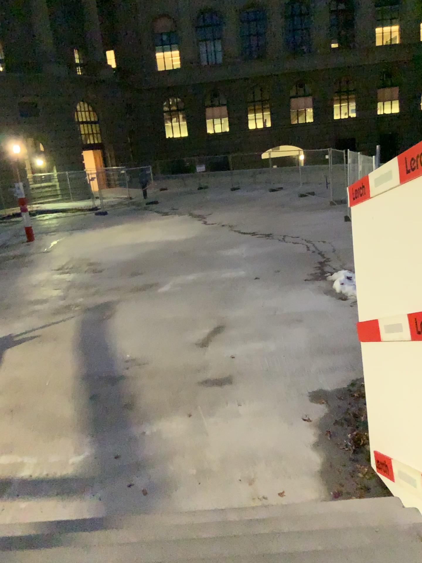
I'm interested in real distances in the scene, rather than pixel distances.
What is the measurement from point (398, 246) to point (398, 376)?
80 cm

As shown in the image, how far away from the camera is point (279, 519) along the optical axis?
274cm

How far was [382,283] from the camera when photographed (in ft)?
9.42

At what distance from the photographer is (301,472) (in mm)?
3568

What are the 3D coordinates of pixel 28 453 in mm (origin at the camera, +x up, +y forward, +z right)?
(-1563, 4121, -1596)

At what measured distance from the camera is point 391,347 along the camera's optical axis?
9.49 feet

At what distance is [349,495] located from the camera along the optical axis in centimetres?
317

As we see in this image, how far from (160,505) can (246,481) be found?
70cm

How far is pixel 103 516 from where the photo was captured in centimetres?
303

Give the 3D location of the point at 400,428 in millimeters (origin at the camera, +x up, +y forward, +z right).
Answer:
(-952, 2906, 1179)

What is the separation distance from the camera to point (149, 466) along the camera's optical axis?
389 centimetres

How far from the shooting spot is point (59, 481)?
3736 mm

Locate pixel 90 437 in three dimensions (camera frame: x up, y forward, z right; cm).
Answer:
(-150, 432, -111)

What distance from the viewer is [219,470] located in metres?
3.75
